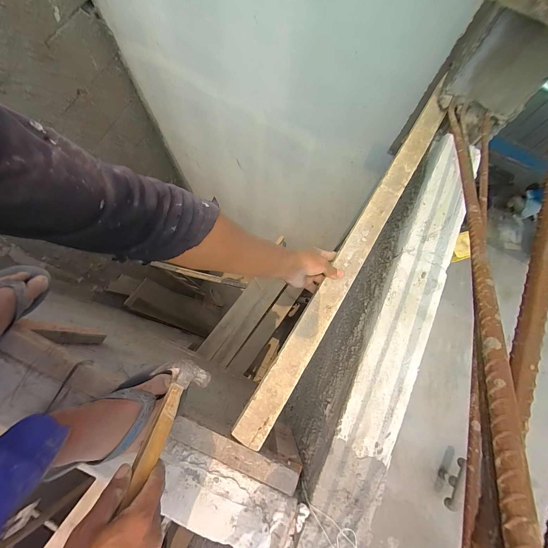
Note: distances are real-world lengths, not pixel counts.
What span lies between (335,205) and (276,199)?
0.38 m

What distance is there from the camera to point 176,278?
92.79 inches

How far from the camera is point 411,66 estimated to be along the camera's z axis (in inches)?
29.99

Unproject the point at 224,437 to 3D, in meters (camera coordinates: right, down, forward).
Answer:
(-0.084, 0.280, 0.436)

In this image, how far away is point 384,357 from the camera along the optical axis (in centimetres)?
46.9

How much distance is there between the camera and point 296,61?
857 mm

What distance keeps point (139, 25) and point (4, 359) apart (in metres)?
1.24

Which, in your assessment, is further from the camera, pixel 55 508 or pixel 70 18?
pixel 55 508

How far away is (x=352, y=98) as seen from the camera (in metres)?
0.97

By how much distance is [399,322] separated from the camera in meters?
0.49

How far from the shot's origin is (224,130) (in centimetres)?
132.2

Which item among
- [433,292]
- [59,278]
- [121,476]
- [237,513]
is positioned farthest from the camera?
[59,278]

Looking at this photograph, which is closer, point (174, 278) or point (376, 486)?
point (376, 486)

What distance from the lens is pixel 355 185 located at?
120.1 centimetres

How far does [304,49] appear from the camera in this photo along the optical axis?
0.79 metres

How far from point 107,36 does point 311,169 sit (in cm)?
103.0

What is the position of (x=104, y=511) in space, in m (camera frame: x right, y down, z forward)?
(-0.174, 0.243, 0.262)

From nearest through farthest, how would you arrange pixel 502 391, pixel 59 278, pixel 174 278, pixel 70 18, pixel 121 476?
pixel 502 391 → pixel 121 476 → pixel 70 18 → pixel 59 278 → pixel 174 278

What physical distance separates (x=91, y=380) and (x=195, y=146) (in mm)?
1421

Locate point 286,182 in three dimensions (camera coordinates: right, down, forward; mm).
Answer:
(73, -519, 1429)

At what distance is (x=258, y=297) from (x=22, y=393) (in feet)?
4.54

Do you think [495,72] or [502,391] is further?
[495,72]

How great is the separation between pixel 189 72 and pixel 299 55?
547 millimetres
